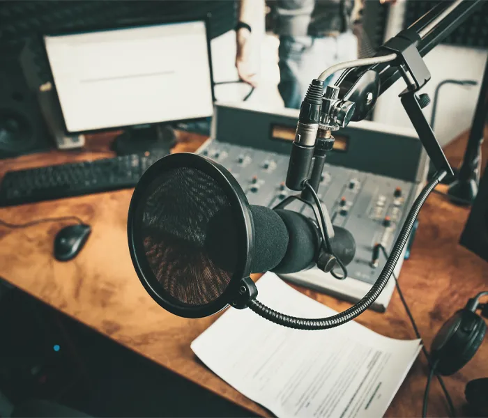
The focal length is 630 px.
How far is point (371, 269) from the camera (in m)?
1.301
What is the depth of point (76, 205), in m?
1.689
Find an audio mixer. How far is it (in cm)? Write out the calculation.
Pixel: (344, 189)
Edge pixels: (214, 118), (400, 226)
Span in pixels = √((400 − 214)² + (226 − 118)²) = 215 px
Real span ≈ 53.2 cm
Distance = focal length × real span ÷ span in pixels = 630 × 53.2 ÷ 215 = 155.9 cm
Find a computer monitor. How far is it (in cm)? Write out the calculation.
Pixel: (132, 78)
Edge pixels: (53, 81), (210, 74)
Span in pixels = √((210 − 53)² + (81 − 74)²) = 157 px
Real span ≈ 44.6 cm
Distance = focal length × real span ÷ span in pixels = 630 × 44.6 ÷ 157 = 179.0 cm
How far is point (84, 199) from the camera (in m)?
1.714
